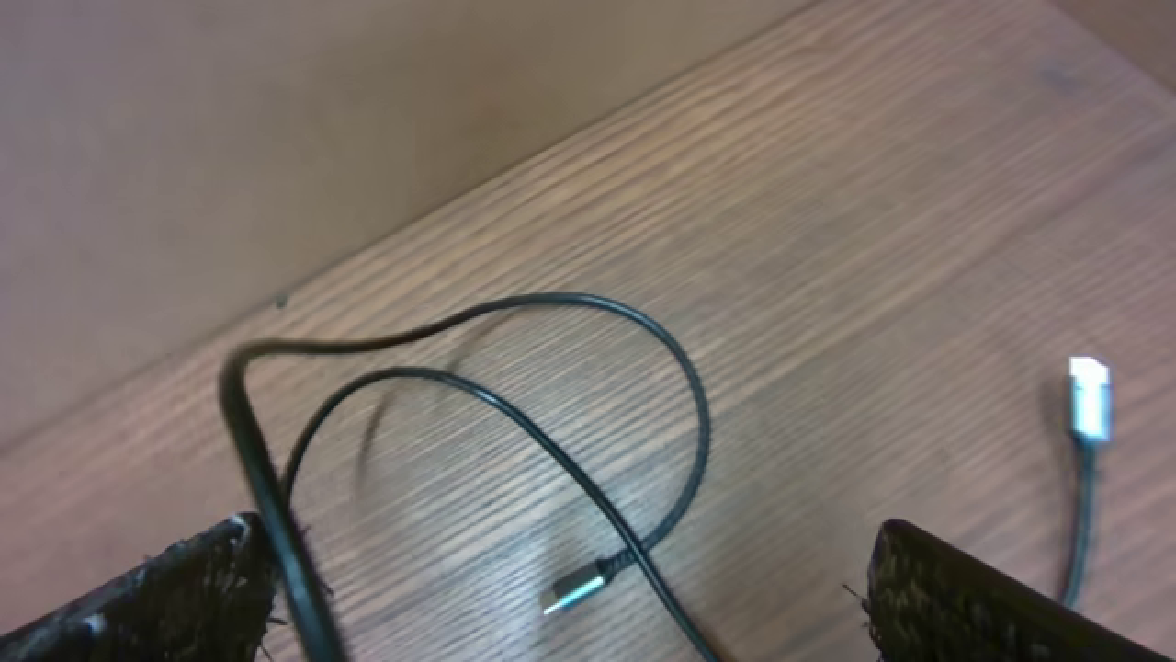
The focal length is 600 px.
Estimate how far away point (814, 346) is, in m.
0.268
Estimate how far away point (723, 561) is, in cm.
24.2
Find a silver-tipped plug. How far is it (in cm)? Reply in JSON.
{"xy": [570, 591], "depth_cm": 24.5}
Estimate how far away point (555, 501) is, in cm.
26.0
